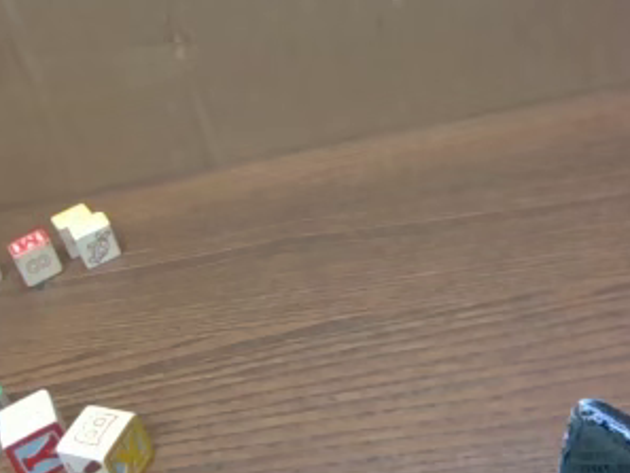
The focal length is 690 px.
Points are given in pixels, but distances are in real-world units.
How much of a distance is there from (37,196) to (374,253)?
1.286 ft

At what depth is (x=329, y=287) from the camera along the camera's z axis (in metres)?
0.446

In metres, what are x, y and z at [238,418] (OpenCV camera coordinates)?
(-0.041, 0.094, 0.363)

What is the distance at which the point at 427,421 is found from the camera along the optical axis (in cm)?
33.8

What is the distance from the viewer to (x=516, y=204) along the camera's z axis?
0.479 metres

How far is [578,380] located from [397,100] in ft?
1.076

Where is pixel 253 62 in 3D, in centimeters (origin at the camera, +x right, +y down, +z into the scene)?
(-5.4, -15.3, 59.4)

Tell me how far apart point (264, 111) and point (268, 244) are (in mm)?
164

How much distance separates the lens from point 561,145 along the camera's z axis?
1.748 feet

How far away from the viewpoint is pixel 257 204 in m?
0.563

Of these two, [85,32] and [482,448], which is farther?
[85,32]

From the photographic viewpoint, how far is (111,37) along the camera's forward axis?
1.929ft

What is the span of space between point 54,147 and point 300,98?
0.249 m

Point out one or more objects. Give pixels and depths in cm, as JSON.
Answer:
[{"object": "blocks", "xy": [30, 438], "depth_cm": 34.0}]

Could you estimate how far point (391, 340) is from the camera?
0.391 metres

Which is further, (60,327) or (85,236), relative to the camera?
(85,236)

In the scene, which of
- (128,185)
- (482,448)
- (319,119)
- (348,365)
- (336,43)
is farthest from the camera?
(128,185)

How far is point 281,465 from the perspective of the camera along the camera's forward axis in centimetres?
33.3
